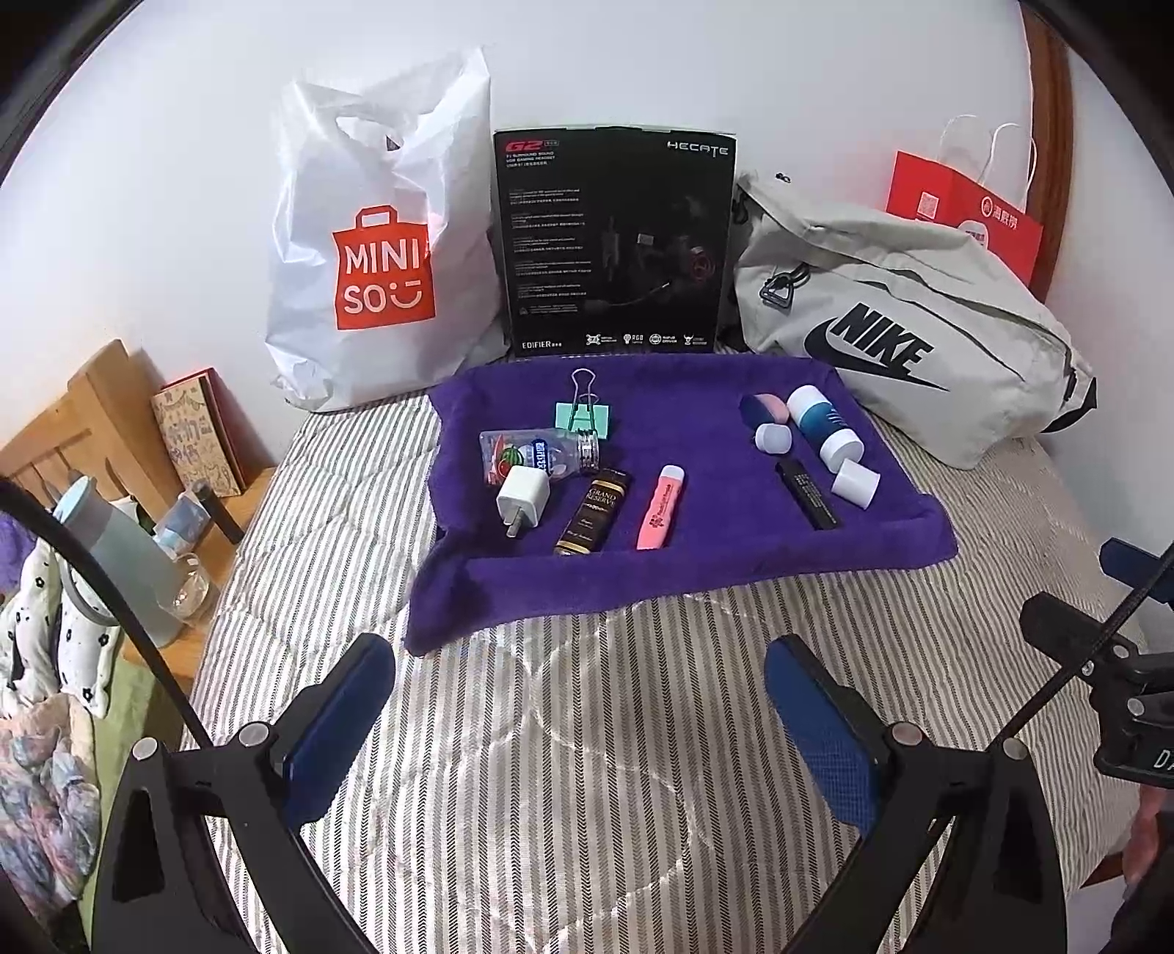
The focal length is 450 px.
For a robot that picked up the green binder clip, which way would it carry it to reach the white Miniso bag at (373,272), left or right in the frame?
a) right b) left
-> b
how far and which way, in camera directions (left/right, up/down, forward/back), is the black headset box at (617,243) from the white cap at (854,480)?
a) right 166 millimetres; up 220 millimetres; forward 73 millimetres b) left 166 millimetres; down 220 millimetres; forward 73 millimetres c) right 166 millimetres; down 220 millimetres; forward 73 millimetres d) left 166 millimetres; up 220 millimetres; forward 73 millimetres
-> d
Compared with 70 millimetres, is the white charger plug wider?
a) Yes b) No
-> b
